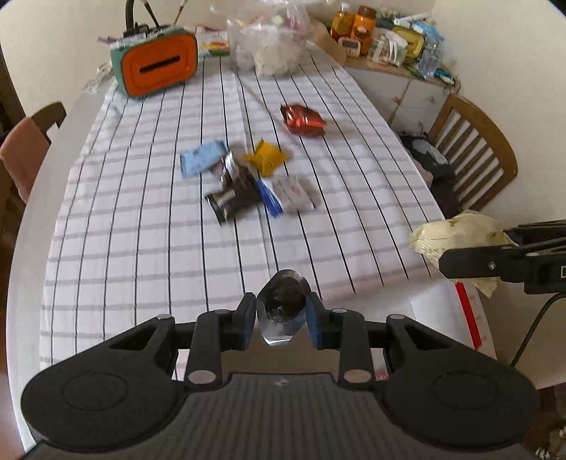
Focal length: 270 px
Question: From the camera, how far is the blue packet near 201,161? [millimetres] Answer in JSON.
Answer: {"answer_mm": 401}

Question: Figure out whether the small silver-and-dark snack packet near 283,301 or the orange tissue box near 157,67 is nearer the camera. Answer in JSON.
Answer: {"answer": "small silver-and-dark snack packet"}

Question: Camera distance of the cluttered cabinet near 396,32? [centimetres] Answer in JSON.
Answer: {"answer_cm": 72.3}

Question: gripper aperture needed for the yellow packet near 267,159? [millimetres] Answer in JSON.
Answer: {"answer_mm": 51}

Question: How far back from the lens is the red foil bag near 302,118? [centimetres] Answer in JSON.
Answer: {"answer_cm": 41.9}

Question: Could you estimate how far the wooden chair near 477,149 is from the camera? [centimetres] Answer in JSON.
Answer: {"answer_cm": 82.5}

